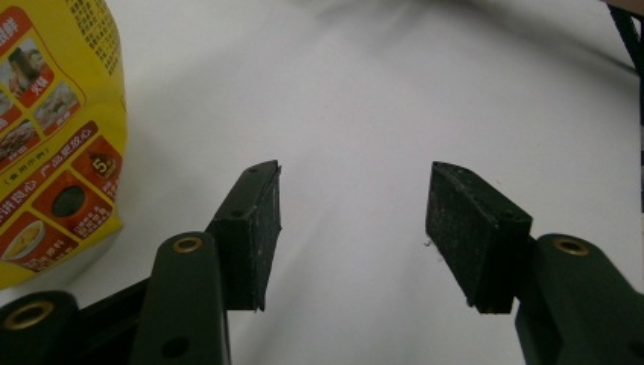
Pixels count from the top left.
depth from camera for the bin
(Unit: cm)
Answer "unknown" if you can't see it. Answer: unknown
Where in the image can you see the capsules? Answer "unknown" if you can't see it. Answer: unknown
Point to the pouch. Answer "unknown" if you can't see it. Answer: <53, 137>
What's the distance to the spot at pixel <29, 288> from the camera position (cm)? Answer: 13.2 centimeters.
